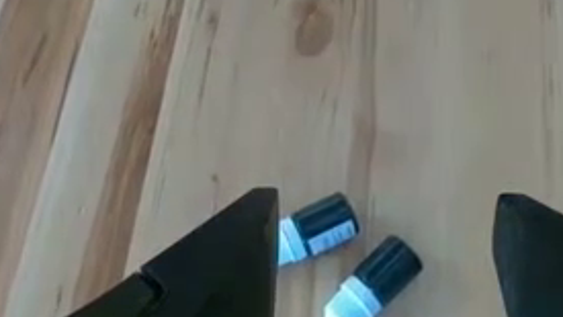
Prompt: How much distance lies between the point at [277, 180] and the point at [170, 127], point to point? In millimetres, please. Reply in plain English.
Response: Roughly 55 millimetres in a straight line.

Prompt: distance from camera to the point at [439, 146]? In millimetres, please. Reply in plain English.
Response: I'd estimate 298 millimetres.

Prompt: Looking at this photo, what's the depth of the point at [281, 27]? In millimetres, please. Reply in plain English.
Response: It's about 323 millimetres away.

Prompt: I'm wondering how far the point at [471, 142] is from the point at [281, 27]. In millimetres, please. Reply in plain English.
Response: They're about 107 millimetres apart.

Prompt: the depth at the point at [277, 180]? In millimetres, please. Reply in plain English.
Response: It's 296 millimetres away.

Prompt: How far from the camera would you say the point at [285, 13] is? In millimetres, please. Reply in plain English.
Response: Approximately 326 millimetres.

